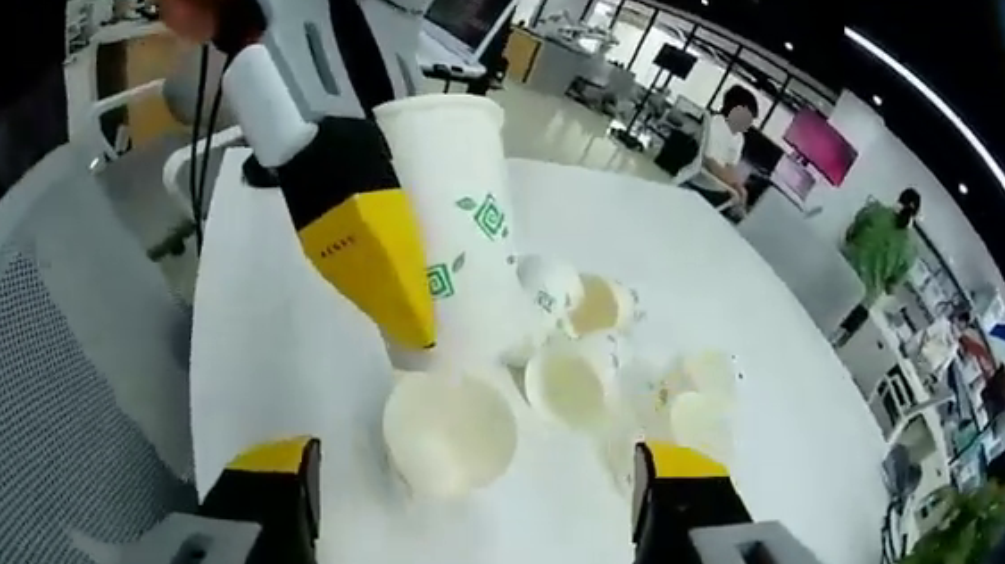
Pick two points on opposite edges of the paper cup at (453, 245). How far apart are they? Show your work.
Real size: about 8.2 cm
Opposite edges: (443, 95), (461, 364)
Size in pixels = sqrt((461 - 443)^2 + (364 - 95)^2) = 270 px
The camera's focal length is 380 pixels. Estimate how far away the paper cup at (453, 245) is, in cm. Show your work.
Depth = focal length * real size / size in pixels = 380 * 8.2 / 270 = 11.5 cm
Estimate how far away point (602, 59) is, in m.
4.34
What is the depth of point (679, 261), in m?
0.59
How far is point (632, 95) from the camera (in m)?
4.55
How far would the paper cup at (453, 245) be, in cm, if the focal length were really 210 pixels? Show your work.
Depth = focal length * real size / size in pixels = 210 * 8.2 / 270 = 6.4 cm
